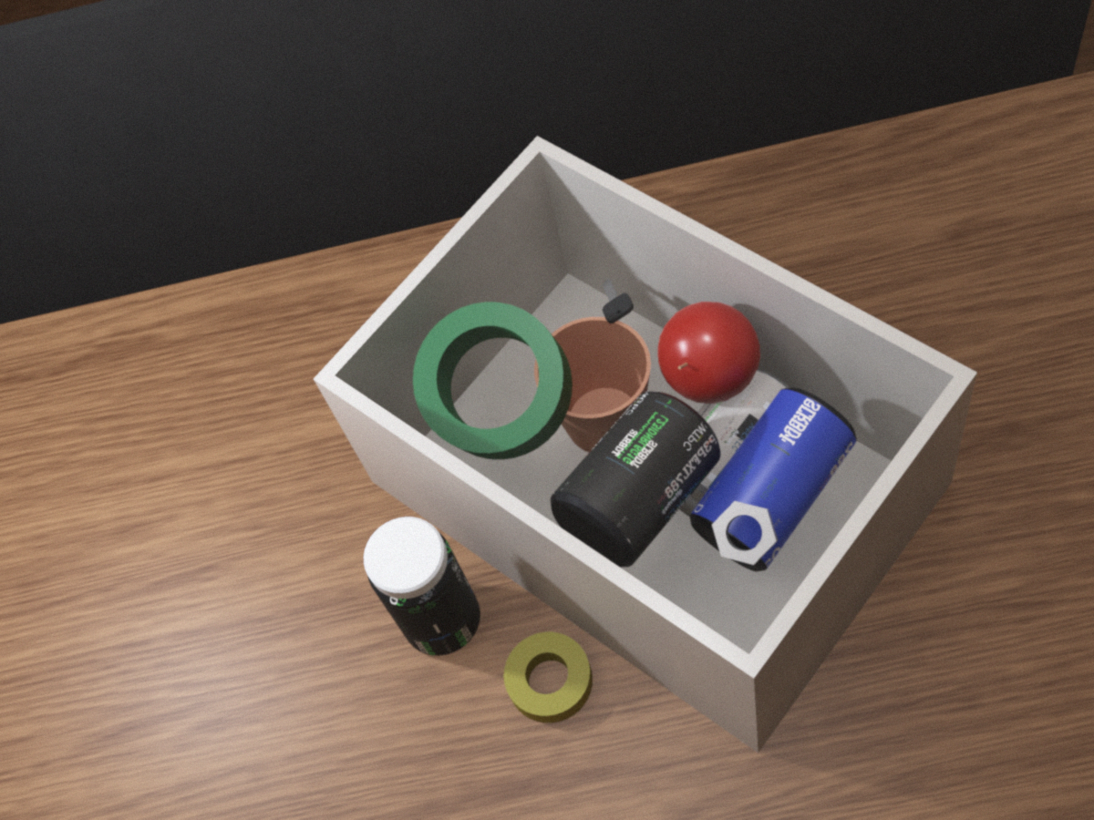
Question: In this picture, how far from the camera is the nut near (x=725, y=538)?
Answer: approx. 97.1 cm

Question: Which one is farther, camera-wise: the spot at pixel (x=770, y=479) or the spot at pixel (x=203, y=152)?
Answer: the spot at pixel (x=203, y=152)

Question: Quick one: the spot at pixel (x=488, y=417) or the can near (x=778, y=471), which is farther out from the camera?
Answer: the spot at pixel (x=488, y=417)

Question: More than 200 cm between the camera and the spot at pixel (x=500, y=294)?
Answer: no

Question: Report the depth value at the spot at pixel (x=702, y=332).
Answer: approx. 103.8 cm

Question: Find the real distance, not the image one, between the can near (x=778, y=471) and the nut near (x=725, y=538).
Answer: approx. 6.6 cm

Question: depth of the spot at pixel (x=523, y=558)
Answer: approx. 103.7 cm

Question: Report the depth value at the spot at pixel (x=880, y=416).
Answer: approx. 107.3 cm

